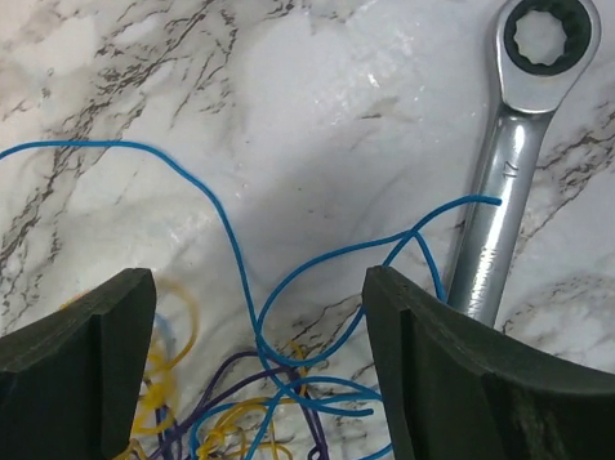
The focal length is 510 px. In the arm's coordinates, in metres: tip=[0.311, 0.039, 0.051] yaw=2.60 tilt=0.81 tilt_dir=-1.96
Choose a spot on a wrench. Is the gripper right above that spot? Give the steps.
Wrench: at (530, 89)
Where the gripper would land: (277, 260)
Offset right in the image ≈ 0.083 m
Offset up in the image ≈ 0.057 m
Image right, in the arm's axes = (cos(yaw), sin(yaw)) = (cos(2.60), sin(2.60)) = (-0.857, 0.516)
Image up, in the arm's axes = (-sin(yaw), cos(yaw)) = (-0.516, -0.857)
Move = offset right · image right + offset up · image up = 0.083 · (-0.857, 0.516) + 0.057 · (-0.516, -0.857) = (-0.101, -0.006) m
Target = tip + move = (0.311, 0.039) + (-0.101, -0.006) = (0.210, 0.033) m
Distance to move = √((-0.101)² + (-0.006)²) = 0.101 m
Lined up (within 0.02 m)? 0.101 ≥ 0.02, so no
